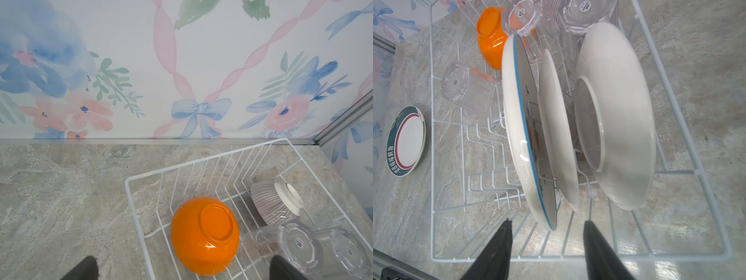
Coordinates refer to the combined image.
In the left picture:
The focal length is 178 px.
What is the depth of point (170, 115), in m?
0.399
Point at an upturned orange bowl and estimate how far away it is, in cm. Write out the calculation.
Position in the image: (204, 235)
Opposite edges: (173, 248), (237, 224)
Size in the image = sqrt((237 - 173)^2 + (248 - 224)^2) = 68 px
Actual size ≈ 10.3 cm
Depth = focal length * actual size / size in the image = 178 * 10.3 / 68 = 27.0 cm
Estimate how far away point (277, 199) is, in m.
0.329
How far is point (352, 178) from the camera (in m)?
0.578
